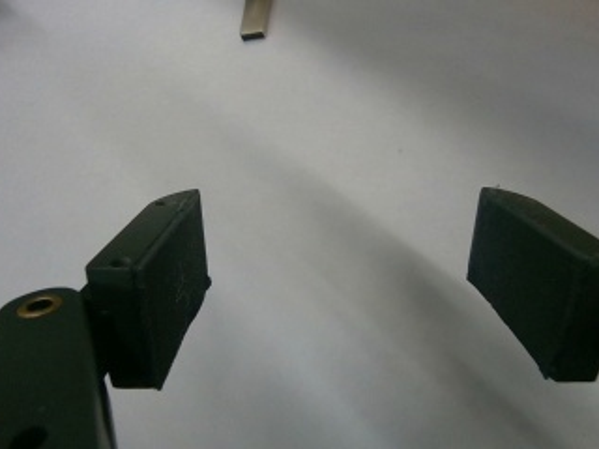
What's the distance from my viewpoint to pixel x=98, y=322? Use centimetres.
about 7.1 centimetres

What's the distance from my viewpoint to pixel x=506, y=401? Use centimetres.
about 10.8 centimetres

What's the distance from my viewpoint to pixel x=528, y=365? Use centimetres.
about 11.0 centimetres

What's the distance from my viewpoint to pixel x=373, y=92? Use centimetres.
about 16.6 centimetres

